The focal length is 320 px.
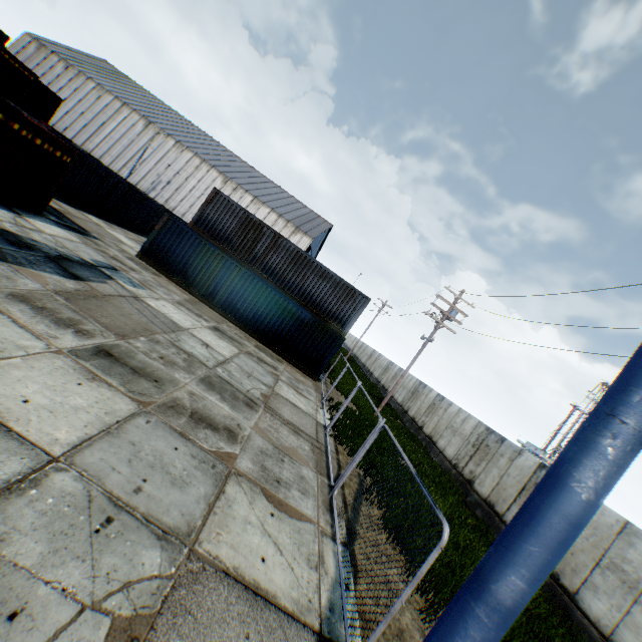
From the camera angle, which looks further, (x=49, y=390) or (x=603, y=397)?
(x=49, y=390)

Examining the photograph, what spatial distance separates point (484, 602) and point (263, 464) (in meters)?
5.53

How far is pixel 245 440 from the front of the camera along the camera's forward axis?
23.9ft

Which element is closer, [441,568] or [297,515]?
[297,515]

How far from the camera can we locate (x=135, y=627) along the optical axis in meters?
2.97

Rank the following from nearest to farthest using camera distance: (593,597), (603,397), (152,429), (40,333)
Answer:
(603,397) < (152,429) < (40,333) < (593,597)

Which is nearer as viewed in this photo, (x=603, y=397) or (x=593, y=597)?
(x=603, y=397)

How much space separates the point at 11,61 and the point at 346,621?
41822mm

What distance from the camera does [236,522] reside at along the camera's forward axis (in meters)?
4.91

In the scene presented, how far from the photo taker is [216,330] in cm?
1447

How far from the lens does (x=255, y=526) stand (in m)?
5.09

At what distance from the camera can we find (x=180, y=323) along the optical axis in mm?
12016

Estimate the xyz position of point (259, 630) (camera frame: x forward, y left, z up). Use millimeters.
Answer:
(3662, 704, -3531)

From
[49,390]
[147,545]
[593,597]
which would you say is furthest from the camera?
[593,597]

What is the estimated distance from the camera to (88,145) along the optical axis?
42656 mm

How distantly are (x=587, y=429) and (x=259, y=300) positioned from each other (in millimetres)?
16922

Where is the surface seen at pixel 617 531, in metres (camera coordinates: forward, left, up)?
(9.67, -8.93, -6.33)

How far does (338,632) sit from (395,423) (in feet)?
60.2

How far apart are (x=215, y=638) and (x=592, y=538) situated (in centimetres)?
1233

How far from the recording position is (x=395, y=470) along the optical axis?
12.8m

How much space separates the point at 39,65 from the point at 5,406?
62709 millimetres

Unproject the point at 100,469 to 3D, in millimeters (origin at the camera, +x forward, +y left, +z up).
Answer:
(4223, 2896, -1960)

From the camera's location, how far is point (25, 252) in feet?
29.2
